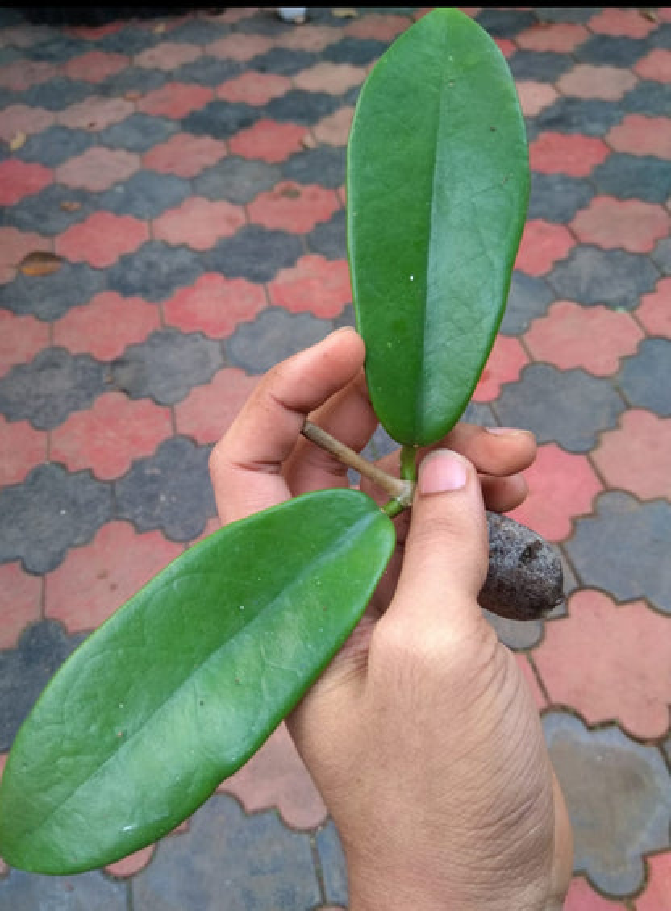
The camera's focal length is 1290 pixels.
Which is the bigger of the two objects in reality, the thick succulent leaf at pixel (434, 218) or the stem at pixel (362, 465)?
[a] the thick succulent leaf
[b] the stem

a

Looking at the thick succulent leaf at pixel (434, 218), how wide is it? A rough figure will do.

2 inches

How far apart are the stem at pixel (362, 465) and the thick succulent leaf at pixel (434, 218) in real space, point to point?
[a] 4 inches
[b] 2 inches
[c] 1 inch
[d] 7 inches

a

